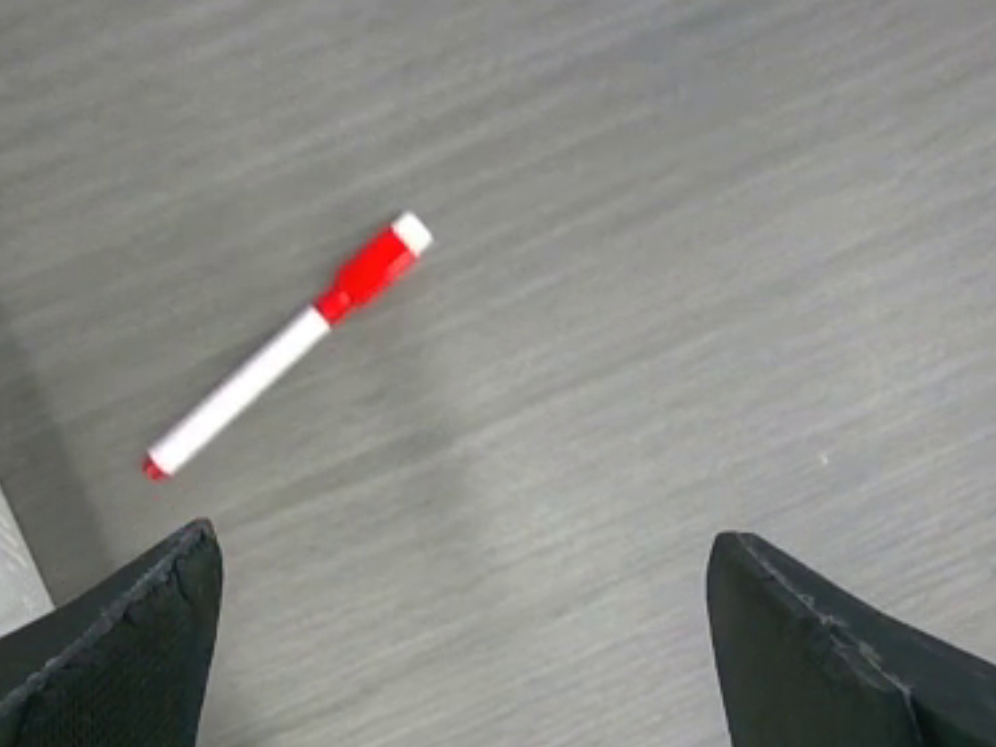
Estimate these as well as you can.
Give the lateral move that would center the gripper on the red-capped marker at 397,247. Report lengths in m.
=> 0.025 m left, roughly.
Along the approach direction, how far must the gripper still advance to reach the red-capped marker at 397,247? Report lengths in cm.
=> I'd say 15.9 cm.
